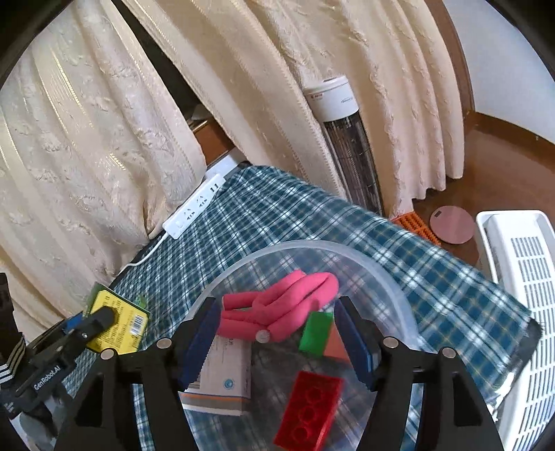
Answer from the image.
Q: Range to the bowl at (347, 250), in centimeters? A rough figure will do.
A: Around 18 cm.
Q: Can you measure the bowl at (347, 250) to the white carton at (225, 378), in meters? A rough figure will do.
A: Around 0.15 m.
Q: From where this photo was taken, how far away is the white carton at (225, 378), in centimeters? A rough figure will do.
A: Its depth is about 15 cm.
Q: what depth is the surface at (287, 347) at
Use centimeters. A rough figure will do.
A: Approximately 18 cm.
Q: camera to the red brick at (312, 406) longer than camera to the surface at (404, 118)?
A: no
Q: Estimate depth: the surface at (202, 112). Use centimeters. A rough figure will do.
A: Estimated at 46 cm.
